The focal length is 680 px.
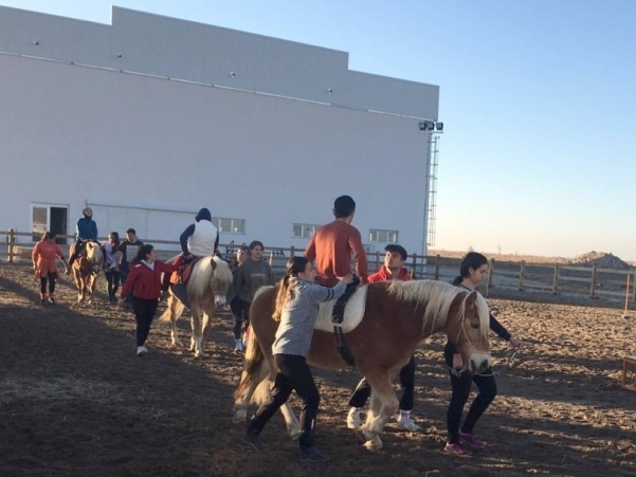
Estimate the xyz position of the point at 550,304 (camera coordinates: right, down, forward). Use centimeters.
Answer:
(729, 206, 2114)

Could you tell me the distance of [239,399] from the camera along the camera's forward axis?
19.8ft

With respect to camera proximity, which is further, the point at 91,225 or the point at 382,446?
the point at 91,225

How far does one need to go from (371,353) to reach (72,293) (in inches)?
505

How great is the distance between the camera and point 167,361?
9205 millimetres

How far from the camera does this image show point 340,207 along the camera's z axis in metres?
5.75

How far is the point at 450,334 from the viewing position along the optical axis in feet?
16.8

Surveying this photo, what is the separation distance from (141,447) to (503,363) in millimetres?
6586

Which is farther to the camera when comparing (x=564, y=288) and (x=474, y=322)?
(x=564, y=288)

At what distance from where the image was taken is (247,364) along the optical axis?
20.0ft

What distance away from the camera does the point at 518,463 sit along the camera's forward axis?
5.28 m

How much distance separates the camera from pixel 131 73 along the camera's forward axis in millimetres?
30165

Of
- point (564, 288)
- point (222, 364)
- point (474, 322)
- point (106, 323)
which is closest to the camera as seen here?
point (474, 322)

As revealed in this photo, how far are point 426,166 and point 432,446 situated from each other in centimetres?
3244

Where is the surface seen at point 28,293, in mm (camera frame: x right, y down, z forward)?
(-6623, 1259, 15832)

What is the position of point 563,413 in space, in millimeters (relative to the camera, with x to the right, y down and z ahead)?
(2690, 1914, 7391)

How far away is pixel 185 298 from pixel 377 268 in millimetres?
15778

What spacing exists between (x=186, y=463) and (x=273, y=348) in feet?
3.34

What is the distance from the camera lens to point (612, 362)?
10462 millimetres

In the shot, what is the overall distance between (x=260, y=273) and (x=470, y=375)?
16.2ft

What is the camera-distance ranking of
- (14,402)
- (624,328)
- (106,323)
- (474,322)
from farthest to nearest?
(624,328)
(106,323)
(14,402)
(474,322)

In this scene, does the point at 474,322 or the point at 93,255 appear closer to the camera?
the point at 474,322

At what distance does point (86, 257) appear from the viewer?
14697 mm
